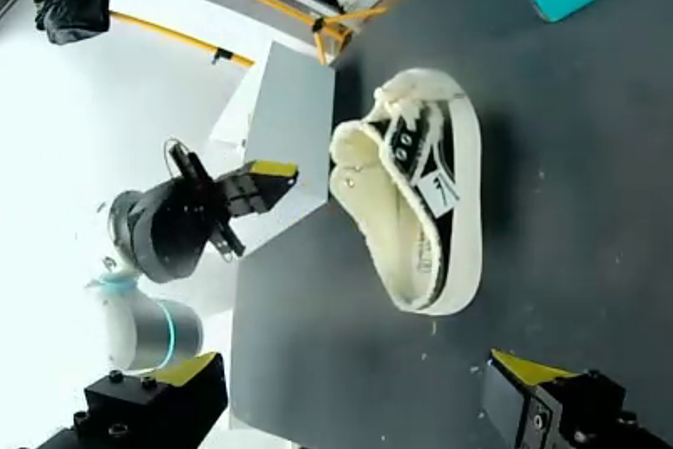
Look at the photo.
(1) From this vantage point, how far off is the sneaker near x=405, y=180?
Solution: 26.7 centimeters
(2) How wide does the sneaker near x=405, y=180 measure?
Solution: 13.1 centimeters
